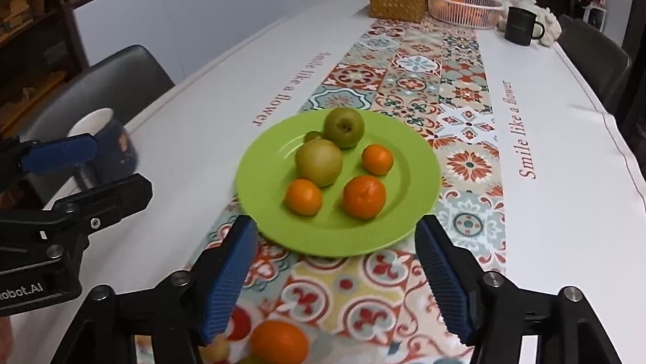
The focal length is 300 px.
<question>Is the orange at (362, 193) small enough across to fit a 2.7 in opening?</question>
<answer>Yes</answer>
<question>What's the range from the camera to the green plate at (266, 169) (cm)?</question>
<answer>The camera is 32.7 cm from the green plate at (266, 169).</answer>
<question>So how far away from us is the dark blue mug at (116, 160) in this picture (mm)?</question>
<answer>304 mm or so.</answer>
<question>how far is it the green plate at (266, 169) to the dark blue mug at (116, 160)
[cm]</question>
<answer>Approximately 20.4 cm.</answer>
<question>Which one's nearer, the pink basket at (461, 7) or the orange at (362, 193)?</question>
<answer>Closer: the orange</answer>
